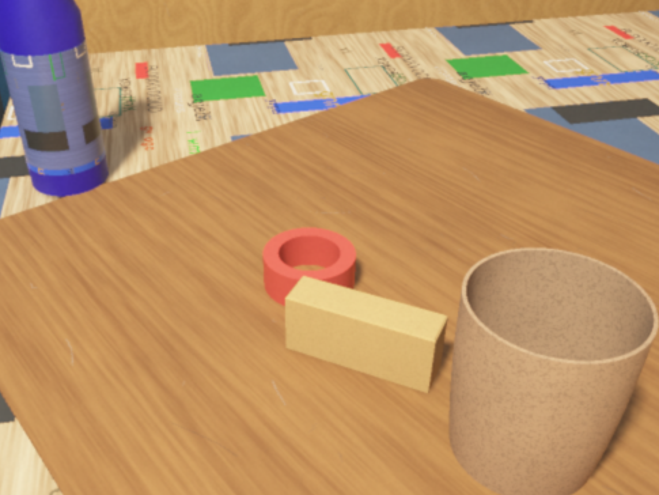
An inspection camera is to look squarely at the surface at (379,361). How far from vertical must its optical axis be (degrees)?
approximately 90 deg
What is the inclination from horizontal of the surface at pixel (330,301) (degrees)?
approximately 1 deg
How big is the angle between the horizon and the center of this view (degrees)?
approximately 34 deg
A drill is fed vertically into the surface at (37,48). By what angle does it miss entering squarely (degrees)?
approximately 90 deg
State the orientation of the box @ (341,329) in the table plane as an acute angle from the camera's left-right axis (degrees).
approximately 23 deg
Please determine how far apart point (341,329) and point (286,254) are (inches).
approximately 3 inches
